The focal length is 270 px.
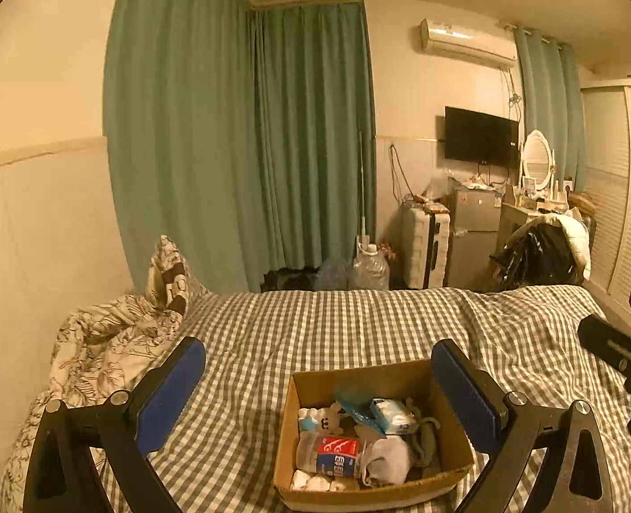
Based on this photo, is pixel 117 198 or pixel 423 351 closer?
pixel 423 351

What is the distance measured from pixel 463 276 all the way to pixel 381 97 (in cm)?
155.4

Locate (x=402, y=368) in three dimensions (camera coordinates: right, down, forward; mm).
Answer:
(125, 160, 357)

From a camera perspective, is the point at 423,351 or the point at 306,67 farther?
the point at 306,67

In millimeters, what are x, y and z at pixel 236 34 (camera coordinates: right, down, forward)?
(-566, -1582, 1416)

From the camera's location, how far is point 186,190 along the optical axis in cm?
110.0

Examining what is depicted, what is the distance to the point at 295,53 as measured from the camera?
6.042 feet

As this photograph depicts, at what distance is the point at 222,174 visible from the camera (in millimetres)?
1434

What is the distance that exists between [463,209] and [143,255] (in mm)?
1893

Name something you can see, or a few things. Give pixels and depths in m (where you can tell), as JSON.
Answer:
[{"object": "white suitcase", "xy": [426, 247], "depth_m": 1.795}, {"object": "bed stand water bottles", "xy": [371, 269]}, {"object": "small fridge", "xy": [475, 233], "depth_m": 1.758}, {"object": "checked bed", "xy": [328, 322], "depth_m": 0.597}, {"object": "cardboard box", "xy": [457, 442], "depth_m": 0.236}, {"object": "grey-white pouch", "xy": [388, 460], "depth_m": 0.254}]

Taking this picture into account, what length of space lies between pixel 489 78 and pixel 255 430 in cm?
275.9

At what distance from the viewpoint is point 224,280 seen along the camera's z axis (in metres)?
1.48

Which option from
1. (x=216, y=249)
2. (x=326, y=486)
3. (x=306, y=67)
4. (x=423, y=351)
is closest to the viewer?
(x=326, y=486)

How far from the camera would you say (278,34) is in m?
1.76

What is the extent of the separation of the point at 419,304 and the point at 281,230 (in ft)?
6.11

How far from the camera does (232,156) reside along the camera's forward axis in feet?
5.18

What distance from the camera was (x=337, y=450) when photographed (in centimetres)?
28.6

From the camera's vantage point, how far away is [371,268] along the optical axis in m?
1.66
